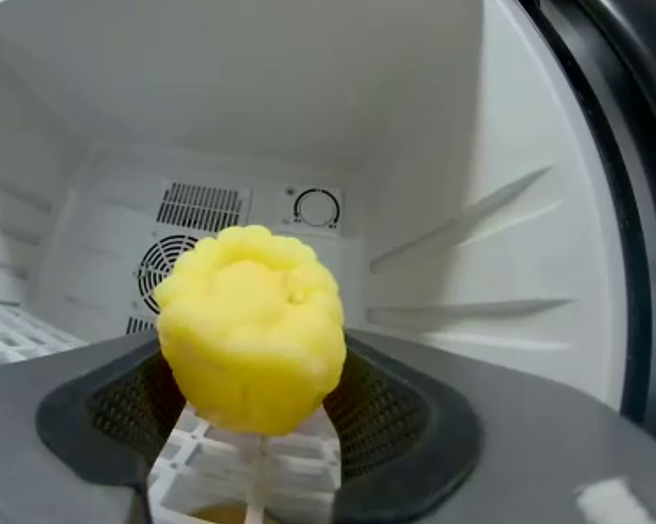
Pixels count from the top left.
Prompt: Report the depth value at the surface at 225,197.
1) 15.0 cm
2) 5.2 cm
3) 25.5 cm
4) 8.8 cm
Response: 3

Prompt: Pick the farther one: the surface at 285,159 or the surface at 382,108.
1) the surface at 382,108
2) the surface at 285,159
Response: 2

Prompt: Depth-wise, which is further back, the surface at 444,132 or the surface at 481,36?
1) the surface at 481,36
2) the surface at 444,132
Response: 2

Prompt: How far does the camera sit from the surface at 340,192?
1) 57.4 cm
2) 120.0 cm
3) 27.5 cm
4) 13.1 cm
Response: 3

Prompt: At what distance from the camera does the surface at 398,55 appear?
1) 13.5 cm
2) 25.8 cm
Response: 1

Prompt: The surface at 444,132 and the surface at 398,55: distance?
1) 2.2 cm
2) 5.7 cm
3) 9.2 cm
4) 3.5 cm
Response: 2

